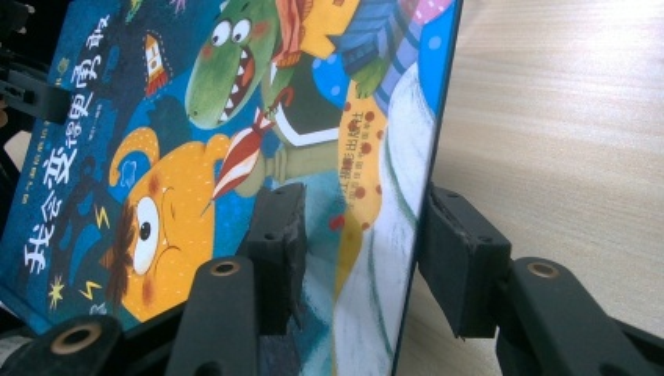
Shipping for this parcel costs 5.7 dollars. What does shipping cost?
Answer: Shipping costs 5.7 dollars.
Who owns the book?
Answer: The photo can't show who owns it.
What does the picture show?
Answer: A black gripper holds a colorful illustrated children's book with Chinese writing on its cover above a light wooden surface.
Tell me which of the spot at (287, 102) and the spot at (501, 25) is more distant from the lens.
Answer: Looks like the spot at (501, 25).
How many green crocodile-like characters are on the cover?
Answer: There is one green crocodile-like character.
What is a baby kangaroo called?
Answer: A joey
Does the spot at (364, 237) fall at a range of less than 0.1 m from the camera?
Answer: yes
Which one's nearer, the spot at (285, 196) or the book @ (196, 118)?
Answer: The spot at (285, 196), it seems.
